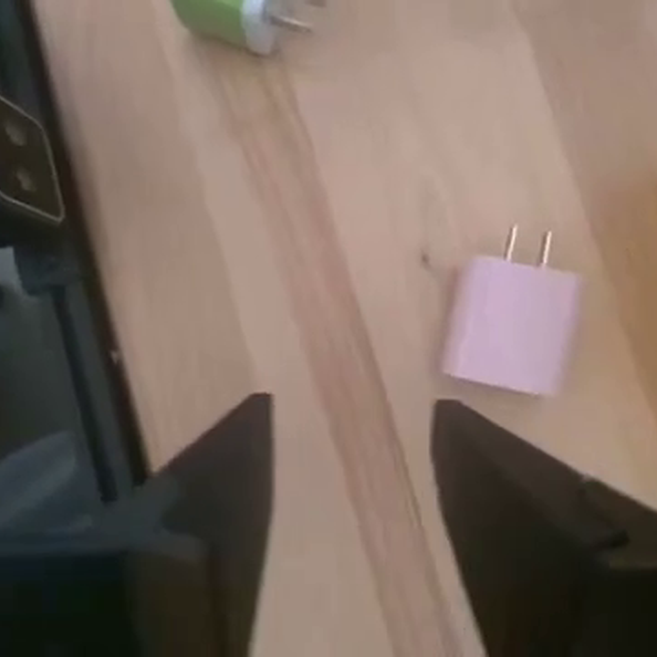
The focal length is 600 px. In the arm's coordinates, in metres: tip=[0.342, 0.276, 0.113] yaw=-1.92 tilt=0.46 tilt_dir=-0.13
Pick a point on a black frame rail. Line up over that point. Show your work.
Black frame rail: pixel (77, 347)
Where the gripper would land: (365, 404)
Offset right in the image: about -0.112 m
Offset up in the image: about 0.022 m
Image right, in the arm's axes = (cos(yaw), sin(yaw)) = (cos(-1.92), sin(-1.92)) = (-0.342, -0.940)
Image up, in the arm's axes = (-sin(yaw), cos(yaw)) = (0.940, -0.342)
Move = offset right * image right + offset up * image up = -0.112 * (-0.342, -0.940) + 0.022 * (0.940, -0.342) = (0.059, 0.098) m
Target = tip + move = (0.342, 0.276) + (0.059, 0.098) = (0.401, 0.374) m
Length of the move = sqrt(0.059^2 + 0.098^2) = 0.114 m
Lined up before moving (within 0.02 m)? 0.114 >= 0.02, so no
